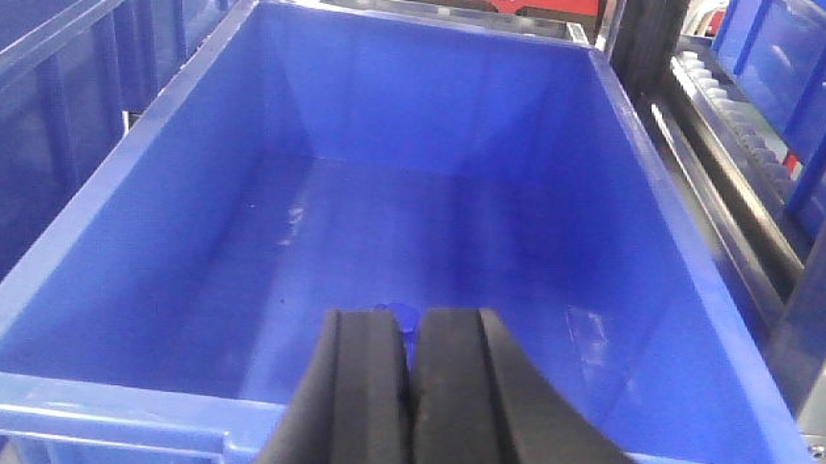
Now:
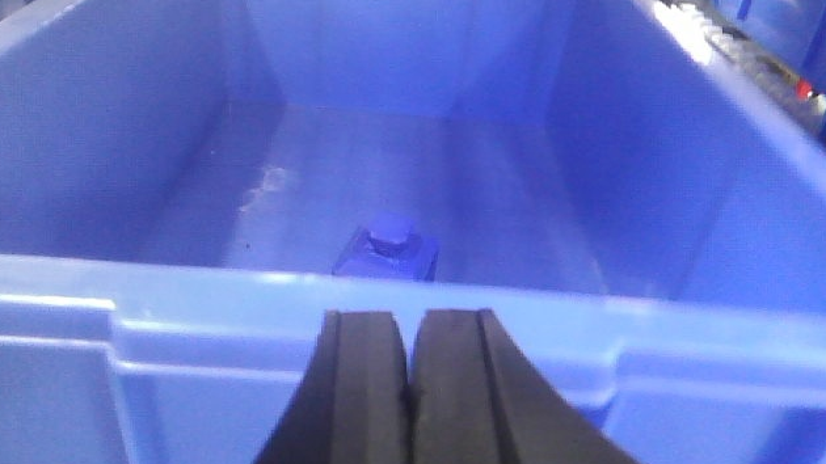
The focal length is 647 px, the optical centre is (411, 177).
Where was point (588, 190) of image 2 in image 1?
[570, 262]
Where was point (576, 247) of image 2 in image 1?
[556, 312]
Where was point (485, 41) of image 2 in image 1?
[493, 113]
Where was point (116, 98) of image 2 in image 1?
[185, 188]
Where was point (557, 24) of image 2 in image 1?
[557, 103]
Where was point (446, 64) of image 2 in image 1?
[457, 131]
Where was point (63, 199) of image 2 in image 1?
[148, 281]
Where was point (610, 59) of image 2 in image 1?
[594, 156]
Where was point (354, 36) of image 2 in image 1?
[378, 103]
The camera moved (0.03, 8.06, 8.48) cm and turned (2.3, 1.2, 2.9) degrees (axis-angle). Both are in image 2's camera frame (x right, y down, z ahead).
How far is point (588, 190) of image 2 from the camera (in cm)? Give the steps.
In image 1: (570, 262)
Lens distortion: small
Corrected for the turn = (570, 262) rotated by (-2.3, -1.2, -2.9) degrees = (561, 280)
Shift in y = 280 − 190 = 90 px
Pixels from centre = 280 − 177 = 103 px
Depth = (focal length × move down − pixels from centre × move ahead) / shift = (647 × 8.06 − 103 × 8.48) / 90 = (5214.82 − 873.44) / 90 = 4341.38 / 90 = 48.2 cm
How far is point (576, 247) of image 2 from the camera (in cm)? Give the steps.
In image 1: (556, 312)
Lens distortion: small
Corrected for the turn = (556, 312) rotated by (-2.3, -1.2, -2.9) degrees = (550, 331)
Shift in y = 331 − 247 = 84 px
Pixels from centre = 331 − 177 = 154 px
Depth = (focal length × move down − pixels from centre × move ahead) / shift = (647 × 8.06 − 154 × 8.48) / 84 = (5214.82 − 1305.92) / 84 = 3908.9 / 84 = 46.5 cm
